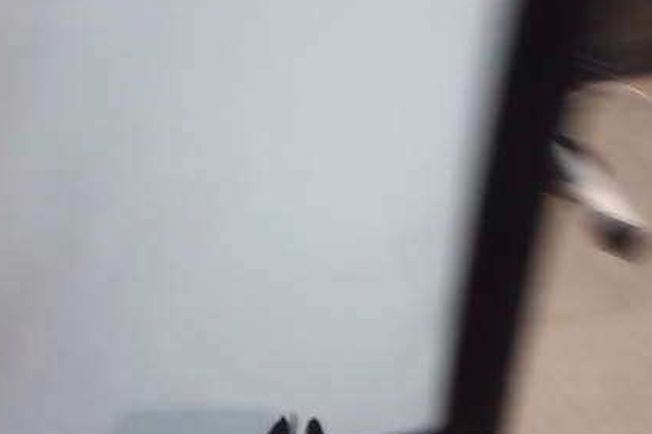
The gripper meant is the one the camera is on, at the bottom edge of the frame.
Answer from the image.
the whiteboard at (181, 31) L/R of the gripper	left
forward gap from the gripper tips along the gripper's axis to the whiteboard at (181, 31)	17.2 cm
